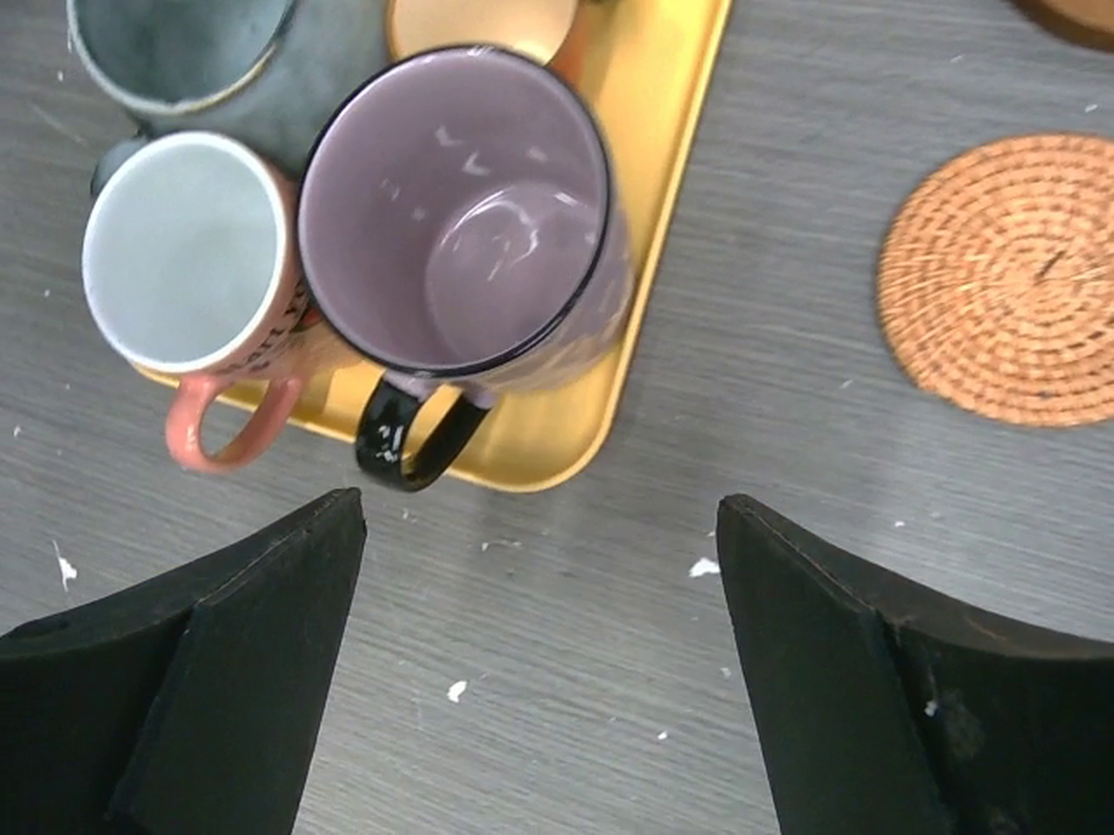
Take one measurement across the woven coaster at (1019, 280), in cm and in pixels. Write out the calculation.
Actual span ≈ 9.3 cm
Opposite edges: (995, 141), (995, 418)
Span in pixels = 418 - 141 = 277 px
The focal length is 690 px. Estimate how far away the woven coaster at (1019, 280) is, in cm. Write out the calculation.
Depth = focal length × actual span / span in pixels = 690 × 9.3 / 277 = 23.2 cm
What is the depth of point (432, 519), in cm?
26.9
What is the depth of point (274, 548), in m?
0.11
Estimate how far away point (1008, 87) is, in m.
0.23
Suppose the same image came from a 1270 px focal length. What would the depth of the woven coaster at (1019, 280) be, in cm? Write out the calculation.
Depth = focal length × actual span / span in pixels = 1270 × 9.3 / 277 = 42.6 cm
